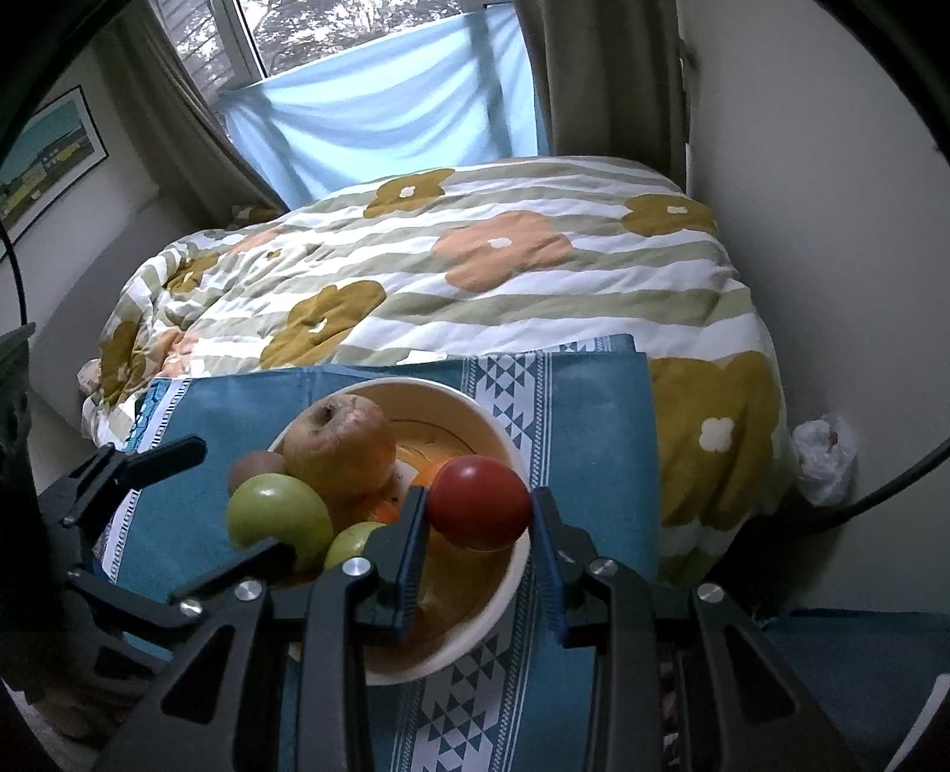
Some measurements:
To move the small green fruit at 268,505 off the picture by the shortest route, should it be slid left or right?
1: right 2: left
2: left
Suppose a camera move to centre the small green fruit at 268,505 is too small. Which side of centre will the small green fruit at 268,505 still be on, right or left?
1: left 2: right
1: left
